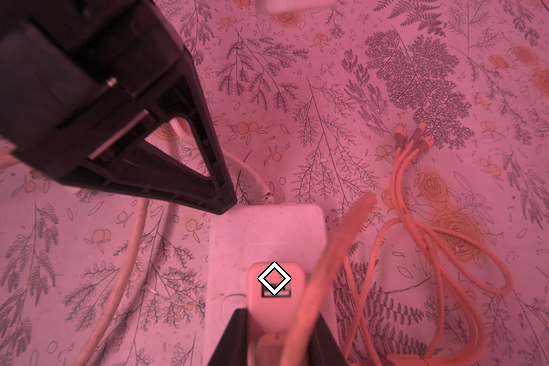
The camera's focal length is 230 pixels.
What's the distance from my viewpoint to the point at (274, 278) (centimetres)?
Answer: 9.5 cm
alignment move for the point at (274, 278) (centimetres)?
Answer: right by 0.0 cm, up by 1.5 cm
